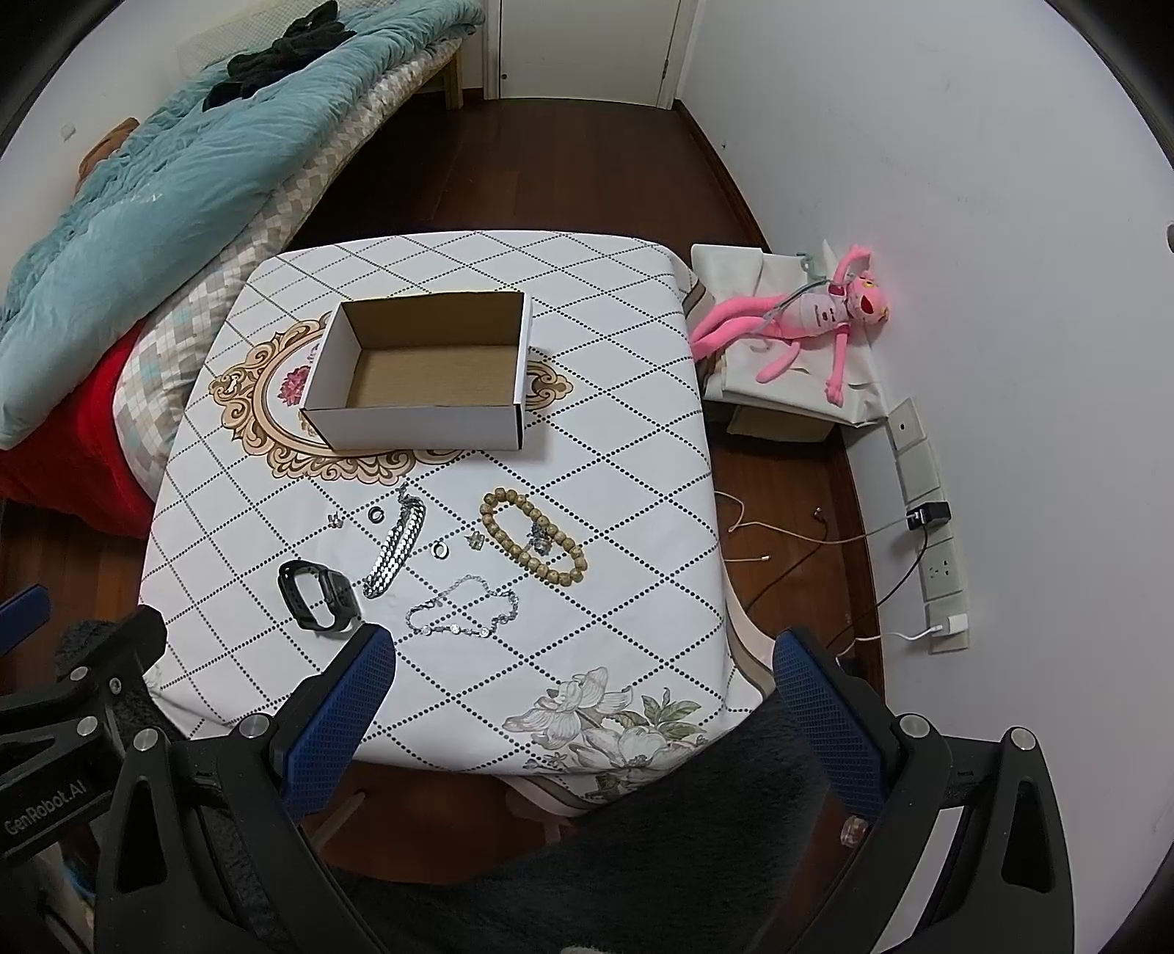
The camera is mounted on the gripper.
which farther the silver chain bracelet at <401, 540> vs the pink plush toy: the pink plush toy
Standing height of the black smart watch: 2.5 centimetres
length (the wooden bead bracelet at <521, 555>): 9.8 centimetres
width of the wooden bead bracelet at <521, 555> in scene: 4.1 centimetres
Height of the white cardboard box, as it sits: 6.6 centimetres
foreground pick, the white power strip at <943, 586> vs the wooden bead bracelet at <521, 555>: the wooden bead bracelet
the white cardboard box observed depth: 39.4 centimetres
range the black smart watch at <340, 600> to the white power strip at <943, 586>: 79.8 centimetres
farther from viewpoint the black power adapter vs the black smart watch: the black power adapter
